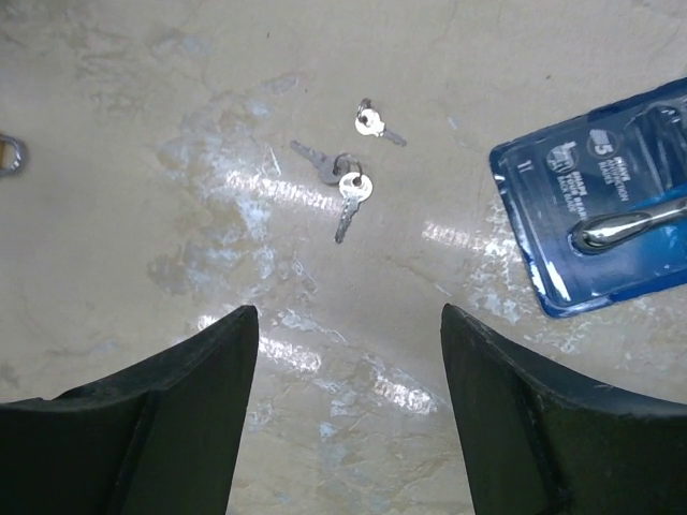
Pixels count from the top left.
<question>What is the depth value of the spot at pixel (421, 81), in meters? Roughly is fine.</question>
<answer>0.26 m</answer>
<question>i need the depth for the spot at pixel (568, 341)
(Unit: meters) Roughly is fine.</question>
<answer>0.23 m</answer>
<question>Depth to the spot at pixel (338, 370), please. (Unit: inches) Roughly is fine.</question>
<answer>10 in</answer>
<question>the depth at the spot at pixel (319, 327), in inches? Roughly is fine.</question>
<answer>10 in</answer>
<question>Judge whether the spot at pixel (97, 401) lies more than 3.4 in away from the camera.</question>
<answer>No</answer>
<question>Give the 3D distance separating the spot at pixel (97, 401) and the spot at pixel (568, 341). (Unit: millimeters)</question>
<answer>229 mm</answer>
